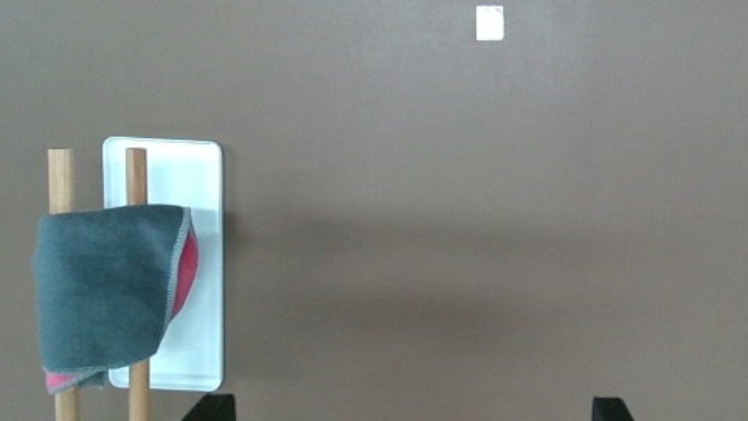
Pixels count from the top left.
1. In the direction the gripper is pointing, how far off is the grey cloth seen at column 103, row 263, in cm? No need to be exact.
27 centimetres
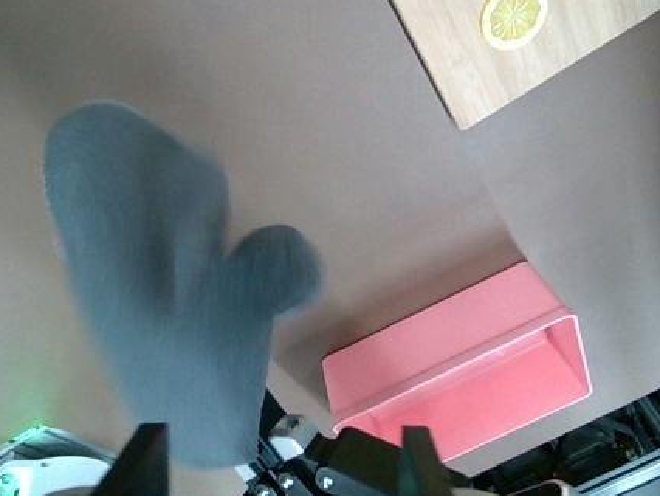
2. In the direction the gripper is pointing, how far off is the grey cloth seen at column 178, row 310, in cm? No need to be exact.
11 centimetres
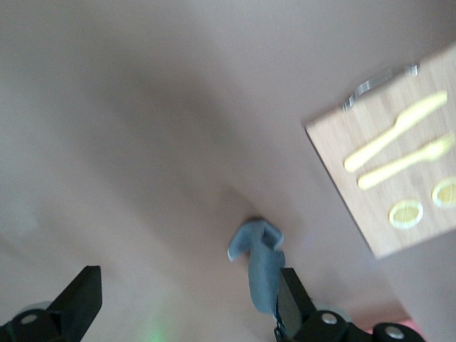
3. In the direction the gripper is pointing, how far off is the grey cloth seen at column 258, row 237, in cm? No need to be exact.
40 centimetres
